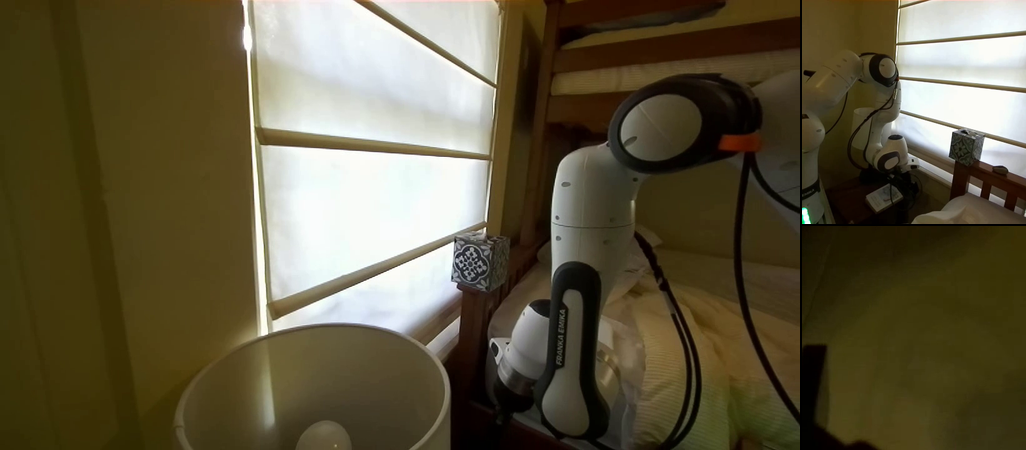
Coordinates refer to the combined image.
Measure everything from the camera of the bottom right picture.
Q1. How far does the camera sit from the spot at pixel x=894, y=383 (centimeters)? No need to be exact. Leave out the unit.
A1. 51

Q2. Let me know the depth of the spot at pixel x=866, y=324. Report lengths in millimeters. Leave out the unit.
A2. 586

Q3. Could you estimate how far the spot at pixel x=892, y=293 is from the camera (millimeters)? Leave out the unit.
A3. 634

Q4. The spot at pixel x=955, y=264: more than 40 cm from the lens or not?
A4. yes

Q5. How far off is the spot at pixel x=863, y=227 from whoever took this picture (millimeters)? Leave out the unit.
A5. 767

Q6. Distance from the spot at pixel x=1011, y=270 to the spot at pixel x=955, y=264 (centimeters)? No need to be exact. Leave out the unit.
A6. 7

